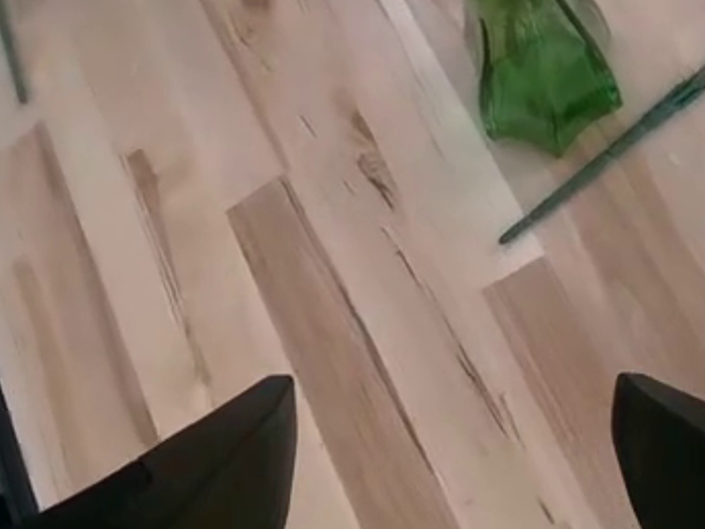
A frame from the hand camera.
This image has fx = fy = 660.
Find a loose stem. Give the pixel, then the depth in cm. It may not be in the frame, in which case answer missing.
(656, 115), 26.8cm
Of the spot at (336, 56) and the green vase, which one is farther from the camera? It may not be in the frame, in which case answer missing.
The spot at (336, 56) is deeper.
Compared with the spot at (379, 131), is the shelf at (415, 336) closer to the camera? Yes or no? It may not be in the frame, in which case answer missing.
missing
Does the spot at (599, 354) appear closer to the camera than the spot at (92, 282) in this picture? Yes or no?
yes
